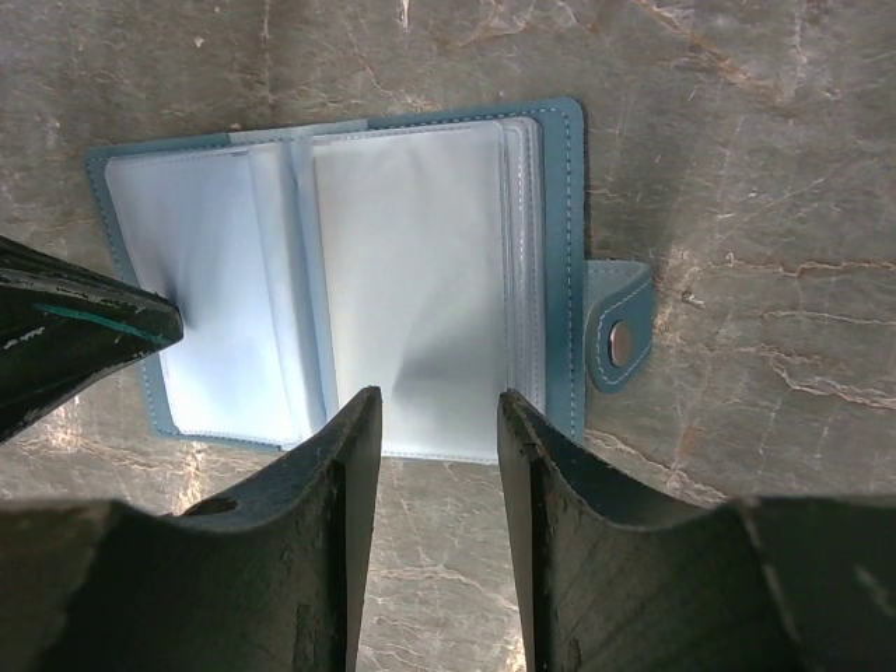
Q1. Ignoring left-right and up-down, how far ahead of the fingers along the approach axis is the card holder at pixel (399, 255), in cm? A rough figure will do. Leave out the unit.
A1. 4

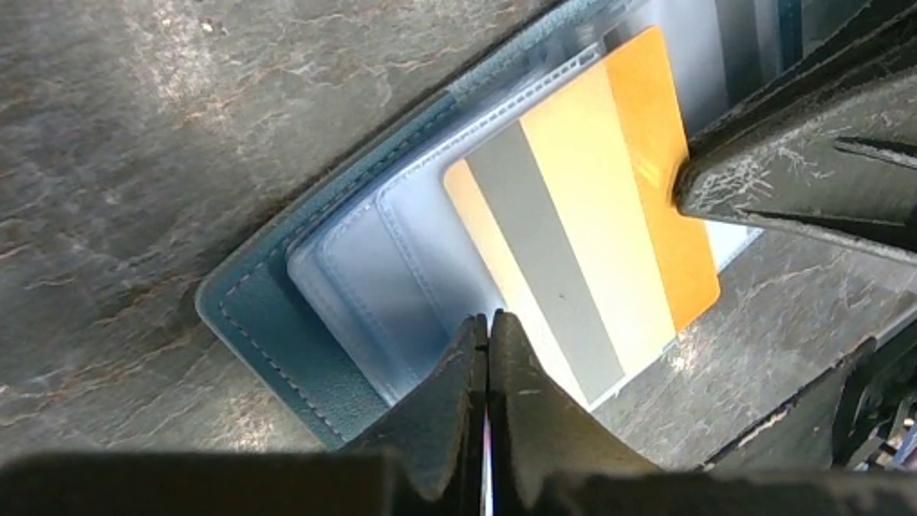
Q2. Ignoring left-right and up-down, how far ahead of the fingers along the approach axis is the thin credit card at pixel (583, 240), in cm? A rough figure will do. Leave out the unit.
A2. 2

